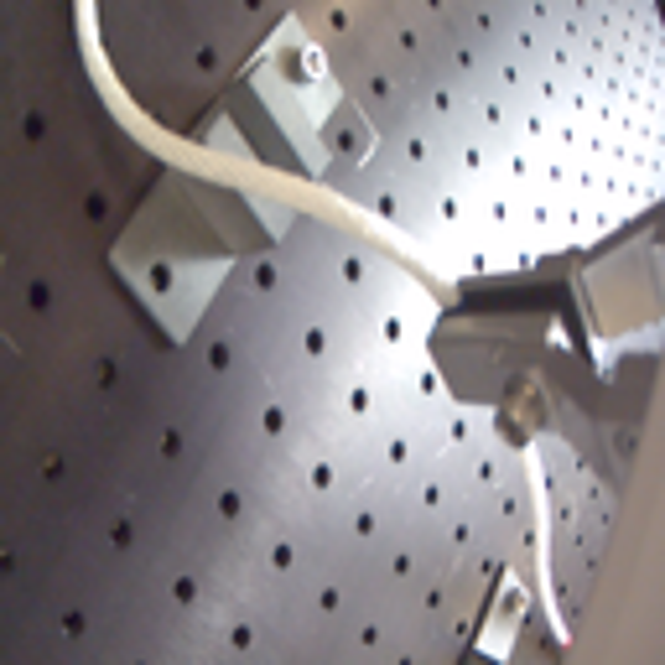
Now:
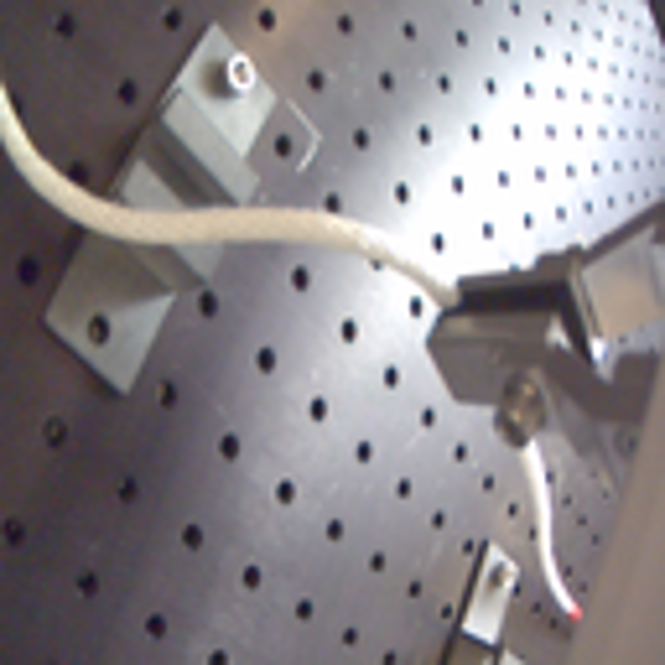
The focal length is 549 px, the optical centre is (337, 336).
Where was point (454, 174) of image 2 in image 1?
[497, 200]
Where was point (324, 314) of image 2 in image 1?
[372, 309]
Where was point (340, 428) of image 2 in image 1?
[378, 423]
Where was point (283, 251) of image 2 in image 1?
[337, 239]
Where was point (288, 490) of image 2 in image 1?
[324, 475]
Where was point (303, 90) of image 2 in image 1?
[367, 93]
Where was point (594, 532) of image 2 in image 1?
[602, 577]
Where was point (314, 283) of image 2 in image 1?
[364, 277]
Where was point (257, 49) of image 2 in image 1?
[328, 45]
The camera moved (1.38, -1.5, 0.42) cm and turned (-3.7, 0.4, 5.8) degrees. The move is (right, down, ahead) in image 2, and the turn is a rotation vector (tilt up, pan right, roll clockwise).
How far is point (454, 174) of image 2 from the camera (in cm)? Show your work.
Same point in image 1: (497, 200)
Lens distortion: too large to triangulate
Depth: about 22.6 cm
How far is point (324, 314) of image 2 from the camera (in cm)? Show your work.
Same point in image 1: (372, 309)
Lens distortion: small
With the camera's turn undone = (372, 309) rotated by (3.7, -0.4, -5.8) degrees = (364, 270)
Parallax in y = 270 - 314 = -44 px
Pixels from centre = 270 - 336 = -66 px
Depth = (focal length * move down - pixels from centre * move ahead) / parallax = (549 * (-1.5) - (-66) * 0.42) / (-44) = (-823.5 - (-27.72)) / (-44) = -795.78 / (-44) = 18.1 cm
